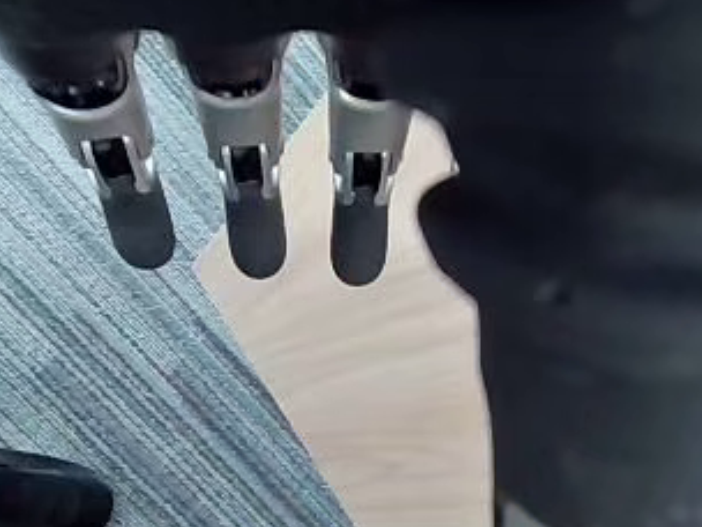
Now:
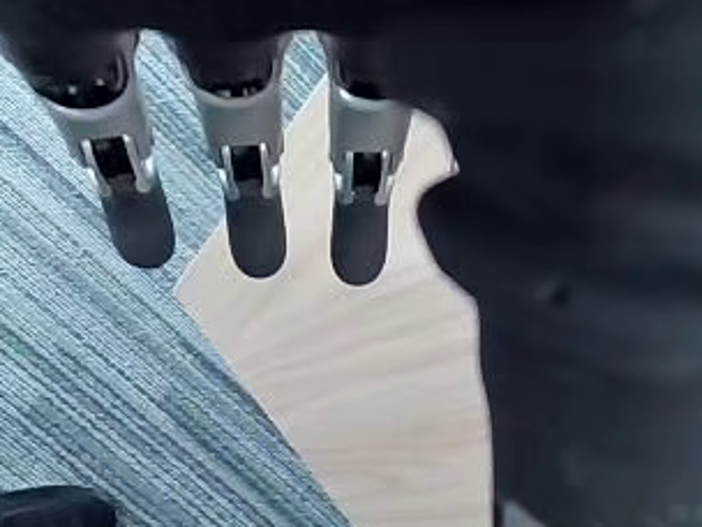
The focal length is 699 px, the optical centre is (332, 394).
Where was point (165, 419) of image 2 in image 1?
[172, 393]
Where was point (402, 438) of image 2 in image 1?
[405, 422]
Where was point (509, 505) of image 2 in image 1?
on the gripper
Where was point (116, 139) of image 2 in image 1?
on the gripper
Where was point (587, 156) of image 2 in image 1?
on the gripper
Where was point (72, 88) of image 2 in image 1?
on the gripper
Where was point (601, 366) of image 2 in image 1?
on the gripper
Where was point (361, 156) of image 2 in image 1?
on the gripper
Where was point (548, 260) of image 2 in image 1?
on the gripper
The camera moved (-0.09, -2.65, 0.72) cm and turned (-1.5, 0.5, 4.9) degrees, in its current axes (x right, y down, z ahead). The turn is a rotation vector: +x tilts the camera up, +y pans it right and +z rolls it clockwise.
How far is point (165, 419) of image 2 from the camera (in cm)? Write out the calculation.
Match in image 1: (172, 393)
Lens distortion: small
With the camera's turn undone = (172, 393) rotated by (1.5, -0.5, -4.9) degrees = (165, 389)
Parallax in y = 389 − 419 = -30 px
Pixels from centre = 389 − 394 = -5 px
Depth = (focal length × move down − pixels from centre × move ahead) / parallax = (699 × (-2.65) − (-5) × 0.72) / (-30) = (-1852.35 − (-3.6)) / (-30) = -1848.75 / (-30) = 61.6 cm
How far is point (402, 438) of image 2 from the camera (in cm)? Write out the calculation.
Match in image 1: (405, 422)
Lens distortion: small
With the camera's turn undone = (405, 422) rotated by (1.5, -0.5, -4.9) degrees = (400, 398)
Parallax in y = 398 − 438 = -40 px
Pixels from centre = 398 − 394 = 4 px
Depth = (focal length × move down − pixels from centre × move ahead) / parallax = (699 × (-2.65) − 4 × 0.72) / (-40) = (-1852.35 − 2.88) / (-40) = -1855.23 / (-40) = 46.4 cm
